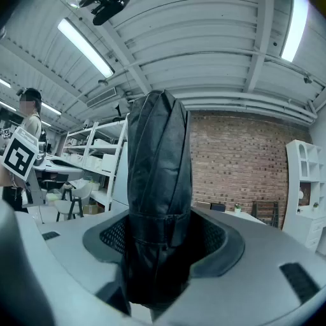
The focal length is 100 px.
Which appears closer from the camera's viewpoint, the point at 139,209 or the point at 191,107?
the point at 139,209

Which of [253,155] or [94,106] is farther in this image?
[94,106]

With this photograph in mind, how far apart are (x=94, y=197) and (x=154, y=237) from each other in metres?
1.71

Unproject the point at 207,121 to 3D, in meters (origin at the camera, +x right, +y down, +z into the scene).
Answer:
(0.807, -0.761, 1.587)

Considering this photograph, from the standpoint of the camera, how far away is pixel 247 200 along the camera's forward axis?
1119 mm

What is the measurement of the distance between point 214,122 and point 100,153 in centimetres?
240.4

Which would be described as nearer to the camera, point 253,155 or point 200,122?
point 253,155

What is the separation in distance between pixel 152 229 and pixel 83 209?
200.4 centimetres

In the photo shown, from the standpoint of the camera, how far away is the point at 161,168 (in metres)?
0.07

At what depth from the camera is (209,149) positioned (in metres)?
1.48

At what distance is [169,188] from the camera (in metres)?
0.07

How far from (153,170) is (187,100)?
1.88m

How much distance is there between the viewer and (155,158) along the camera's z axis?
0.223ft

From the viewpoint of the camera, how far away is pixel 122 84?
1635mm

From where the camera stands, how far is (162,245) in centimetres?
6.4

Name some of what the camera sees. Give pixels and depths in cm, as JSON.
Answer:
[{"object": "umbrella", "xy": [156, 209], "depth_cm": 6.5}]

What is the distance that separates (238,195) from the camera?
3.908ft

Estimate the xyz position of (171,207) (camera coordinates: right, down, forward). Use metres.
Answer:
(0.006, 0.033, 0.068)
